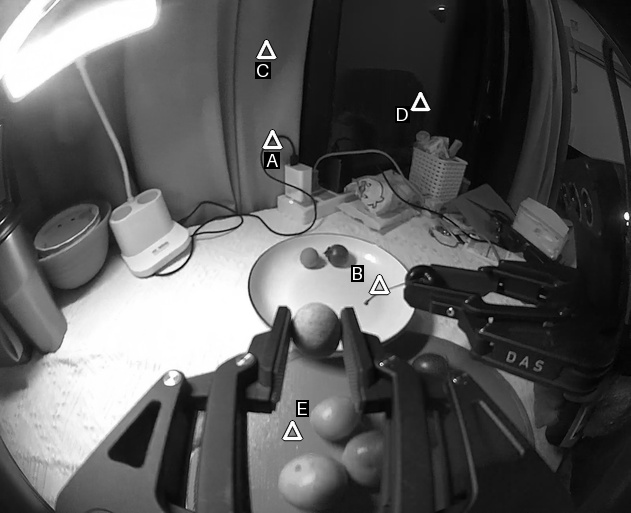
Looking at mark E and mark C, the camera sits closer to mark E.
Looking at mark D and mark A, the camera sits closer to mark A.
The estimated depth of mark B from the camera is 27.9 cm.
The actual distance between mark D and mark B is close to 62.5 cm.
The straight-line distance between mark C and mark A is 14.8 cm.
